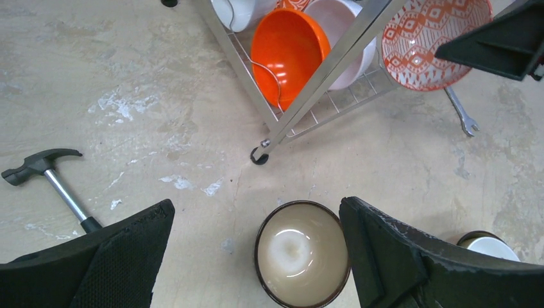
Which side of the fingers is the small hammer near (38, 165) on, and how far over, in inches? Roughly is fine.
Left by 9 in.
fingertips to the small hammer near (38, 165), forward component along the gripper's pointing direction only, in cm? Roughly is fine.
10 cm.
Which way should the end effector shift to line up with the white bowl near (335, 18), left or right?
Right.
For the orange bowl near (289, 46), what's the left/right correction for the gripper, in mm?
Right by 24 mm.
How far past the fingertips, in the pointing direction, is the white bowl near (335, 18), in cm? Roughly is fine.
25 cm.
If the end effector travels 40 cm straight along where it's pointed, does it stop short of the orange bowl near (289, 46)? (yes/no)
No.
